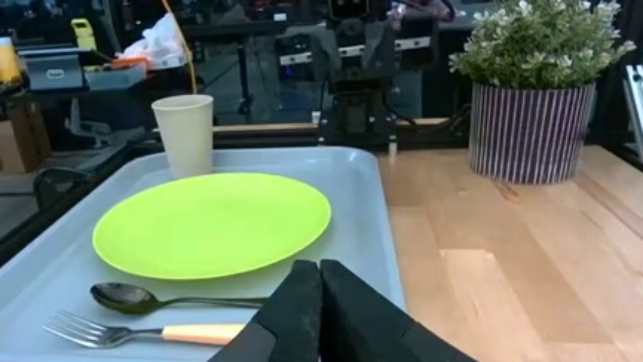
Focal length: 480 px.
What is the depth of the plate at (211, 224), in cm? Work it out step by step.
Physical size ≈ 24.1 cm
Edge pixels: (94, 244), (330, 207)
Apparent size = √((330 − 94)² + (244 − 207)²) = 239 px
Depth = focal length × physical size / apparent size = 480 × 24.1 / 239 = 48.4 cm
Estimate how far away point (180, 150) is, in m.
0.648
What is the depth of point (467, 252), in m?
0.457
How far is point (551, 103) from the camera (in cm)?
53.4
